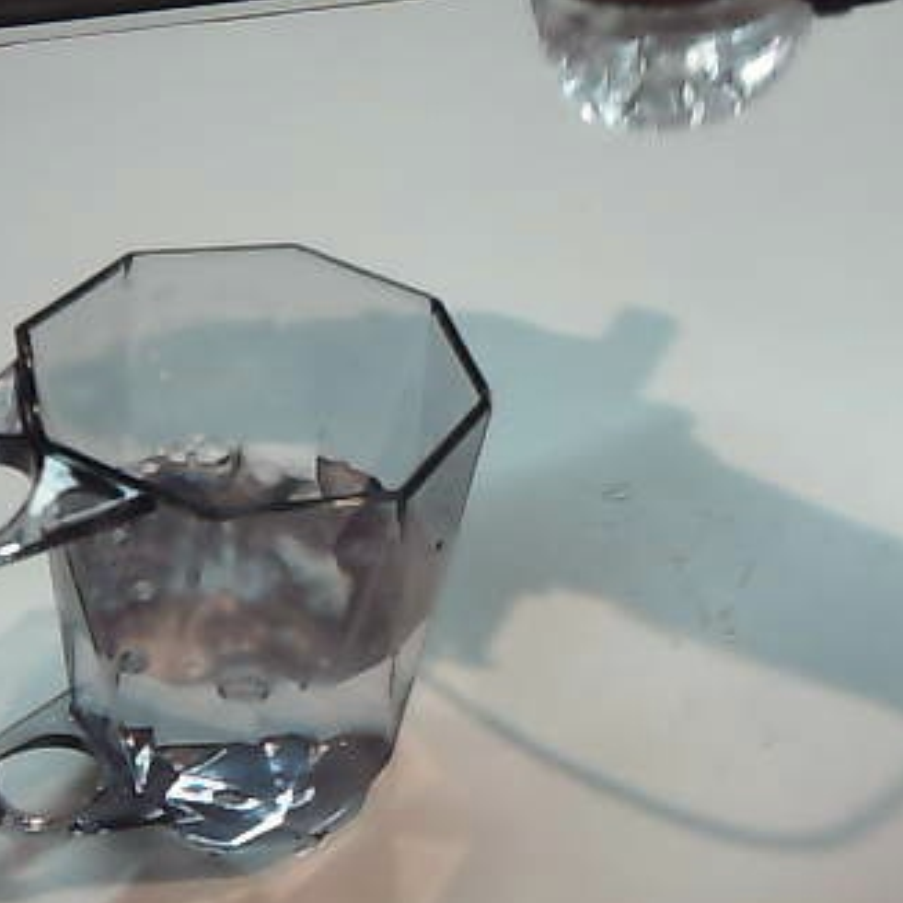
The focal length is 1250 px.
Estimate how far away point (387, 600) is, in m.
0.216
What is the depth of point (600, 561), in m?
0.338
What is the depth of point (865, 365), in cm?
41.7
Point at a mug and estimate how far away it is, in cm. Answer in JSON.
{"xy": [241, 429], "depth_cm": 25.7}
